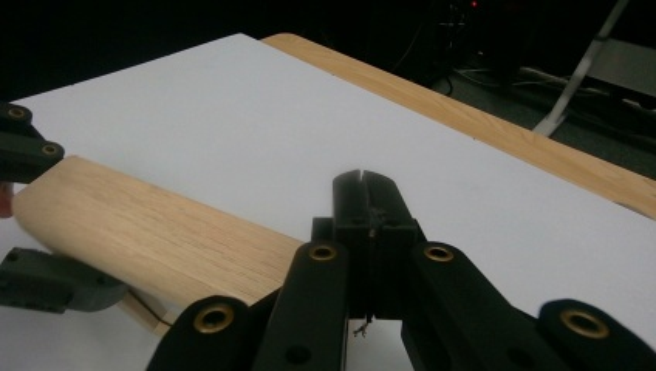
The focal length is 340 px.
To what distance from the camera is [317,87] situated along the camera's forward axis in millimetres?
422

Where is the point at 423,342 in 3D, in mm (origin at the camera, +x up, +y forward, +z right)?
(-32, 69, 20)

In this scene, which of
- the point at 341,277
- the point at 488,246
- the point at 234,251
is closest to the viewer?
the point at 341,277

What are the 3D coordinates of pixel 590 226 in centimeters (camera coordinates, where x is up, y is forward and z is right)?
(-3.4, 27.2, 21.4)

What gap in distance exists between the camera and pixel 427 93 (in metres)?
0.46

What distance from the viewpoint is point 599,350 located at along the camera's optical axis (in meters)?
0.05

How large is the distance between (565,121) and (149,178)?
178.8 cm

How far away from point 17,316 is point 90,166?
0.491 ft

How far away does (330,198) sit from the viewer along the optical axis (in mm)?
284

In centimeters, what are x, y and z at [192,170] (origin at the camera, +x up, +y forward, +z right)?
(1.3, 30.3, -12.2)

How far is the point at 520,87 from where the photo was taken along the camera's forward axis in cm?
169.3

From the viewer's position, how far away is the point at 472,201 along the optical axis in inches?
11.31

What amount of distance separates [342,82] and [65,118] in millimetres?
314

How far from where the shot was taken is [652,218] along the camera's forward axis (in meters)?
0.31

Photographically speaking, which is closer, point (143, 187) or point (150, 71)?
point (143, 187)

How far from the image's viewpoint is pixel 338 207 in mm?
86

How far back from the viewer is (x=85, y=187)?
12.3cm

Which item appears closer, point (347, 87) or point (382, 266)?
point (382, 266)

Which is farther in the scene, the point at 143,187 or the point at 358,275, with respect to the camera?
the point at 143,187

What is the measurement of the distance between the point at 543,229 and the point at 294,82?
12.43 inches

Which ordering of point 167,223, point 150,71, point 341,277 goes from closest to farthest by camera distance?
point 341,277
point 167,223
point 150,71

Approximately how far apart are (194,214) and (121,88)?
0.36m

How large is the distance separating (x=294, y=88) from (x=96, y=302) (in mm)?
336
